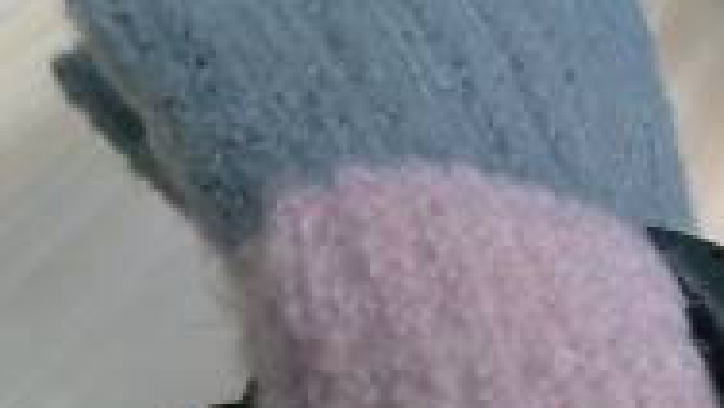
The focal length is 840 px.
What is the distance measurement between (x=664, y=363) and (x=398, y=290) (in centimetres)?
2.5

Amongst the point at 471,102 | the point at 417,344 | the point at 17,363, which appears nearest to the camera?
the point at 417,344

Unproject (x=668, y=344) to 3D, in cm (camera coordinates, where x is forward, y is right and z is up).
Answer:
(7.3, 2.8, -1.3)

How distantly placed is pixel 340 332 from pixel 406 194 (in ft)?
0.051

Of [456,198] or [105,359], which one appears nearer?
[456,198]

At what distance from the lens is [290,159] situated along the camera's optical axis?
0.079 m

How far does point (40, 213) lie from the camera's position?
0.736 feet

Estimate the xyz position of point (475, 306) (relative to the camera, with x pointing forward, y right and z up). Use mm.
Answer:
(69, 10, -9)

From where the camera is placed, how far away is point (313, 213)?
0.076m

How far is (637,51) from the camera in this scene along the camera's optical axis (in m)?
0.112

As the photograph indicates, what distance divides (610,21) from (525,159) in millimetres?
36

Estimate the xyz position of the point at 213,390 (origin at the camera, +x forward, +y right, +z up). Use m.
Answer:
(0.206, -0.036, -0.046)

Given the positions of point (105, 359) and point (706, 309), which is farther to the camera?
point (105, 359)

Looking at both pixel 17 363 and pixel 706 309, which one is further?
pixel 17 363

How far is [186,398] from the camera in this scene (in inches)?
8.06

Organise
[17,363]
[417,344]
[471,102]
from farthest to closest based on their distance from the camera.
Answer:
[17,363] > [471,102] > [417,344]

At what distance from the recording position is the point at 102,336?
0.688ft

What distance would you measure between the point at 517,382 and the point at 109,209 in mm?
181

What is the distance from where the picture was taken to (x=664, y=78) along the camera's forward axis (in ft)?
0.946

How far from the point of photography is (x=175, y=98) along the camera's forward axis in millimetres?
83

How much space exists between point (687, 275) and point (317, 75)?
0.045 metres

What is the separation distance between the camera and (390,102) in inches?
3.32
